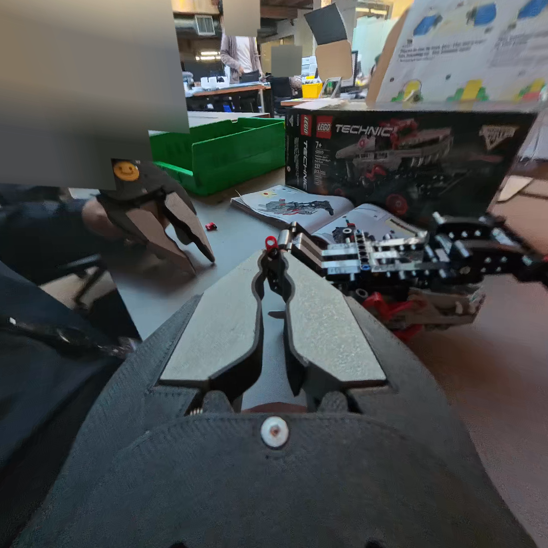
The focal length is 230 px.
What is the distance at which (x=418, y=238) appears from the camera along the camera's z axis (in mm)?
182

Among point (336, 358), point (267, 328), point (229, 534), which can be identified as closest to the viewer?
point (229, 534)

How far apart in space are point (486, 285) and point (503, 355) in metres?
0.09

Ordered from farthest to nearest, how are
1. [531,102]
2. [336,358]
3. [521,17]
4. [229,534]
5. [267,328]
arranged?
[521,17]
[531,102]
[267,328]
[336,358]
[229,534]

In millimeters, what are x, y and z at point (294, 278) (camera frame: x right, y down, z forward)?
(10, 2, 107)

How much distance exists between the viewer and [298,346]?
74 millimetres

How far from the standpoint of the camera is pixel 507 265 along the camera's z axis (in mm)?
137

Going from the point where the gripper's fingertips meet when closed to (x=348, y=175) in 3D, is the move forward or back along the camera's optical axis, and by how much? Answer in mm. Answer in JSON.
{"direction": "forward", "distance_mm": 223}

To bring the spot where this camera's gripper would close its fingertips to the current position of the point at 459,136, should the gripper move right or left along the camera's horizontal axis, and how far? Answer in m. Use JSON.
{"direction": "right", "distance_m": 0.207}

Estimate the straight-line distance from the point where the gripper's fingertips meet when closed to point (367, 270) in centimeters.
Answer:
6.5

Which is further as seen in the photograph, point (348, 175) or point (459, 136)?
point (348, 175)

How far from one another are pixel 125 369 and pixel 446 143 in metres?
0.36

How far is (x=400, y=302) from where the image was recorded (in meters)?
0.16

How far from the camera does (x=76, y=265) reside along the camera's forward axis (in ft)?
1.20

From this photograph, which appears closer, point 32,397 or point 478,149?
point 32,397

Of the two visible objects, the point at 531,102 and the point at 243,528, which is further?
the point at 531,102

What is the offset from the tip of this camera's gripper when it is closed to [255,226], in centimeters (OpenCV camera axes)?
(-3.0, -6.4, 22.4)

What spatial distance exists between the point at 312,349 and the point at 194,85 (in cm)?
469.3

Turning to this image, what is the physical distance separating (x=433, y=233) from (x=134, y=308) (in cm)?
29.6

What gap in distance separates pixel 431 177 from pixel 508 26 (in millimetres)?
246

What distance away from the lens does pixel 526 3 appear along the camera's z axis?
30.2cm

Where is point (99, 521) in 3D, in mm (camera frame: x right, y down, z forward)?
(-29, 41, 38)

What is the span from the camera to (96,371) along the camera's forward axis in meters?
0.22

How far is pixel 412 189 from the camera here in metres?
0.32

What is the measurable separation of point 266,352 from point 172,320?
133mm

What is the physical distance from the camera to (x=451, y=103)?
0.962 ft

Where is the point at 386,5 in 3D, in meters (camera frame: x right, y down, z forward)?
(2.364, -5.643, 4.839)
